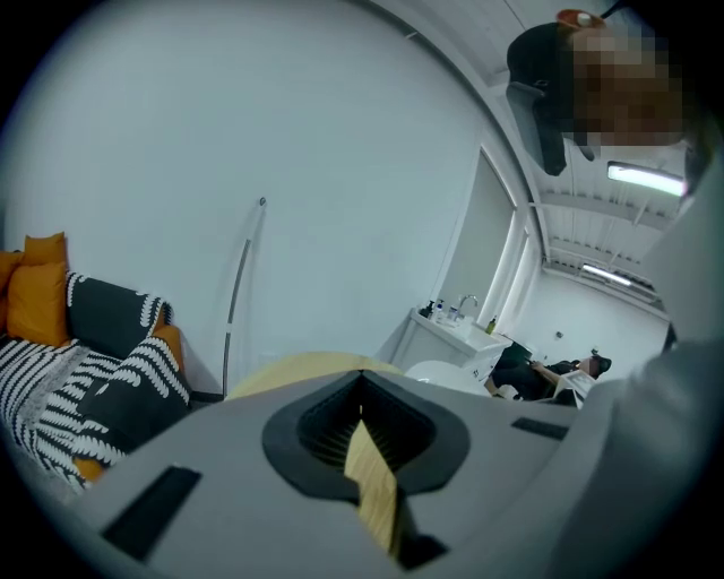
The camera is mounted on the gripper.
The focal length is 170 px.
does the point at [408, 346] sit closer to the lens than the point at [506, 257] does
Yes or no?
Yes.
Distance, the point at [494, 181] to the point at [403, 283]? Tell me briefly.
Approximately 1.805m.
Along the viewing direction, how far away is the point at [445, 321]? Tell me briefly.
Roughly 1.237m from the viewpoint.
